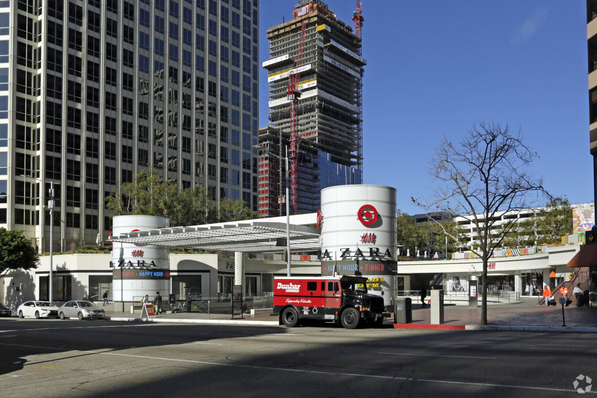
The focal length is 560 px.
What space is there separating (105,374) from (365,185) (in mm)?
23283

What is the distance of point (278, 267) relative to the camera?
251 ft

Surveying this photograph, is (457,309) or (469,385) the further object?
(457,309)

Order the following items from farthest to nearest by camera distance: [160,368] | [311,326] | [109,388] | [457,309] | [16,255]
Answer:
[16,255], [457,309], [311,326], [160,368], [109,388]

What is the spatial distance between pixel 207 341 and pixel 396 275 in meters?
17.9

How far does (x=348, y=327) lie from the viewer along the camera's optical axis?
85.9 ft

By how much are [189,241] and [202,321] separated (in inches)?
499

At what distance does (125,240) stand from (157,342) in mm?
29225

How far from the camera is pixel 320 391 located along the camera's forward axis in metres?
10.4

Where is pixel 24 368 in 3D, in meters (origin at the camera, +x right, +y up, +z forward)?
(-7.14, -4.41, 14.51)

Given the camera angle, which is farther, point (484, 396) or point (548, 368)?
point (548, 368)

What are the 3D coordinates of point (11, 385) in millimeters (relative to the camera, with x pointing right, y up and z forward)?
(-6228, -4042, 12086)

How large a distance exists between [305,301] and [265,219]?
108 feet

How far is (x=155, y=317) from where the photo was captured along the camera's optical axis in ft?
131

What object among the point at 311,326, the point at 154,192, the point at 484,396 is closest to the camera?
the point at 484,396

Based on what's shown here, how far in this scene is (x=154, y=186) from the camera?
69812 mm

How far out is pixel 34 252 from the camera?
59.0 meters

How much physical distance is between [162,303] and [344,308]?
23215 mm

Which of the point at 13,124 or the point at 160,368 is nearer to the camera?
the point at 160,368

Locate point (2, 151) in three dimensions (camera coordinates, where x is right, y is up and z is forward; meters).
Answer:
(-39.70, 6.38, 74.75)

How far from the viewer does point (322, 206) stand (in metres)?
36.2

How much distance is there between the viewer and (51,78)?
79000 mm

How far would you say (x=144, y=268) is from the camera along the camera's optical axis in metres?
48.6
